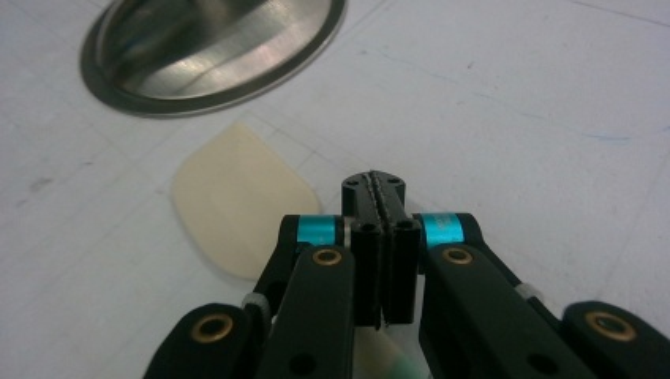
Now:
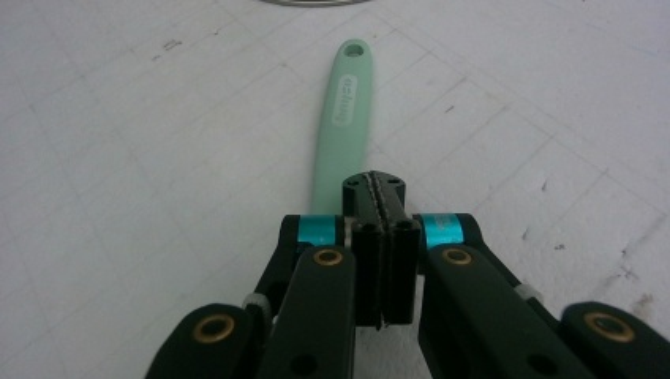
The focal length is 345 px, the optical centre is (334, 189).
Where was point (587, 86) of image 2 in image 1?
[478, 168]
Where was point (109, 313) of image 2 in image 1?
out of view
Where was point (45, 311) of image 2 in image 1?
out of view
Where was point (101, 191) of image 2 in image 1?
out of view
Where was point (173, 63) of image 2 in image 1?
[35, 206]
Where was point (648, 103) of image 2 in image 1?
[543, 180]
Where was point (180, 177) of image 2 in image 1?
[29, 358]
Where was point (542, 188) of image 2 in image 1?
hidden
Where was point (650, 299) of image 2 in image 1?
out of view
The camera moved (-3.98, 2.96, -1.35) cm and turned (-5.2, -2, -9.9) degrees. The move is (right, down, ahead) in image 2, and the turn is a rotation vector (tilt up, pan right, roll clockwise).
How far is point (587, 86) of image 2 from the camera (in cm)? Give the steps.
In image 1: (478, 168)
Lens distortion: small
With the camera's turn undone = (478, 168) rotated by (5.2, 2, 9.9) degrees = (498, 163)
Disparity in x = 498 - 587 = -89 px
Pixels from centre = 498 - 334 = 164 px
Depth = (focal length * move right - pixels from centre * move ahead) / disparity = (345 * (-3.98) - 164 * (-1.35)) / (-89) = (-1373.1 - (-221.4)) / (-89) = -1151.7 / (-89) = 12.9 cm
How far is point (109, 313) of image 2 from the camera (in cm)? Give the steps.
In image 1: out of view, so can't triangulate
Depth by eye ~ 10.5 cm
